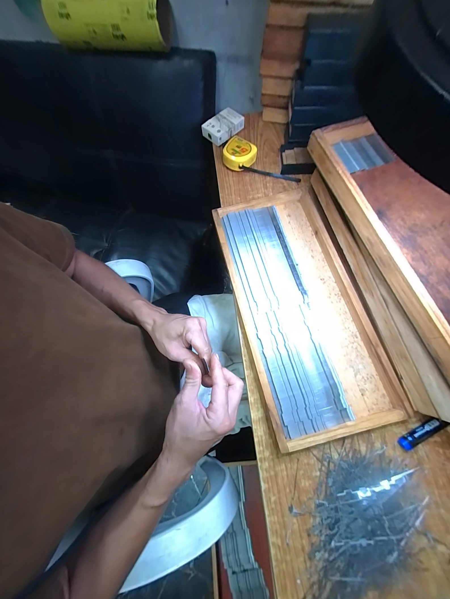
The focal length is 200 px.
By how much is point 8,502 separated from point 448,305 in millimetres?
471

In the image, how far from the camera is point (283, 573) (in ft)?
0.87

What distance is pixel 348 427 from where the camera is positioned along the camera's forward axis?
11.53 inches

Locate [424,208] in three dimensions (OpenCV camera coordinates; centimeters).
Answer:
(29.0, -13.2, 29.6)

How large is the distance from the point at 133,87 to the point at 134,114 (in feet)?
0.30

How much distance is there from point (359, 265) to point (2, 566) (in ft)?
1.61

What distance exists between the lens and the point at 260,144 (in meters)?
0.49

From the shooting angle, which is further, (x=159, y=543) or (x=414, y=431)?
(x=159, y=543)

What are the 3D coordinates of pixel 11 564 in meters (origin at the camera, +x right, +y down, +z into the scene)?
(-0.155, 0.193, 0.148)

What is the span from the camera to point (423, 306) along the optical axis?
0.23 metres

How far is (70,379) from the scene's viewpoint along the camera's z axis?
8.29 inches

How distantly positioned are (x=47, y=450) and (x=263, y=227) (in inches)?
17.03

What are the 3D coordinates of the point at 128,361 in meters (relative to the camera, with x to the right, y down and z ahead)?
(-0.148, 0.095, 0.312)

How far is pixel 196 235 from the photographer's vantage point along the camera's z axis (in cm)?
86.4

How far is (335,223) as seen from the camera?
0.37m

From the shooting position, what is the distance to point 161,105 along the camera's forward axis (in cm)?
64.2

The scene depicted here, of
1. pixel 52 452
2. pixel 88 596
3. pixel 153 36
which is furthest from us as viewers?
pixel 153 36

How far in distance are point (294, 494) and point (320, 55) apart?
665 mm

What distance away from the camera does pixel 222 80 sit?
1.953ft

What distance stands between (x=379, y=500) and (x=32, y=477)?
15.87 inches

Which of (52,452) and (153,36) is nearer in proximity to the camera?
(52,452)

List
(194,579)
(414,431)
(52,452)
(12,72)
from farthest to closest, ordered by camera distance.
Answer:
(194,579) → (12,72) → (414,431) → (52,452)

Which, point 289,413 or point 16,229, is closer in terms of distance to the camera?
point 16,229
